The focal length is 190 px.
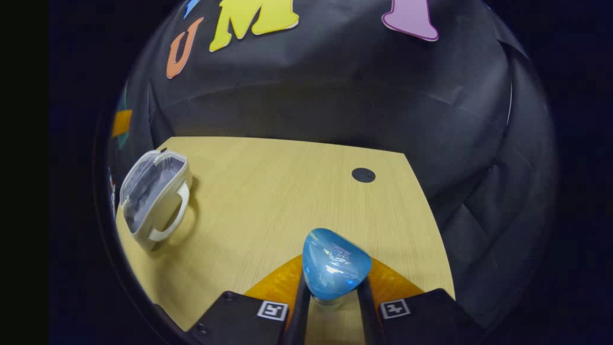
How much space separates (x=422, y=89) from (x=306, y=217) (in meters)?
0.490

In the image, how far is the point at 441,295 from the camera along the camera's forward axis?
0.191ft

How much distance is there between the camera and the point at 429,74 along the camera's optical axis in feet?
1.295

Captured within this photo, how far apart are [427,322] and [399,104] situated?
22.25 inches

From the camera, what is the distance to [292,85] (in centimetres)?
51.2

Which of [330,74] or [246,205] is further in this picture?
[330,74]

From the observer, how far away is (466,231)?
604 mm

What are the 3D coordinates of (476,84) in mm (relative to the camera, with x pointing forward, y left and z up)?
(357, -495, 327)

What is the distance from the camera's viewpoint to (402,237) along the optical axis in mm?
276

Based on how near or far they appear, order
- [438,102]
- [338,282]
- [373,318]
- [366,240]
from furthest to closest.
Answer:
[438,102] > [366,240] > [338,282] > [373,318]

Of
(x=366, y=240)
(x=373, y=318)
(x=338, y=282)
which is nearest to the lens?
(x=373, y=318)

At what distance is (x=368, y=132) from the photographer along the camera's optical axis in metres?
0.559

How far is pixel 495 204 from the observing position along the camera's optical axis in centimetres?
46.8

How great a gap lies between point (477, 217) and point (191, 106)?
1.256 metres

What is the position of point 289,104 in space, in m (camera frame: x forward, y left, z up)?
(0.552, 0.054, 0.234)

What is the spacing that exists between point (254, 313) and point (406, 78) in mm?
592

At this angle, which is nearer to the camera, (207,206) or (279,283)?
(279,283)

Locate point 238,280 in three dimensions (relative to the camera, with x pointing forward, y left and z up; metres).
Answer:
(0.220, 0.102, -0.167)

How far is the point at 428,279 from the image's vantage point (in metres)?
0.200

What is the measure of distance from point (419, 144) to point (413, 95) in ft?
0.604

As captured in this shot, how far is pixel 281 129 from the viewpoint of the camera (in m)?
0.614

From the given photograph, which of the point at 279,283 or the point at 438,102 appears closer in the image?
the point at 279,283

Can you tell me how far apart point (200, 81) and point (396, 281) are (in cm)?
76.2
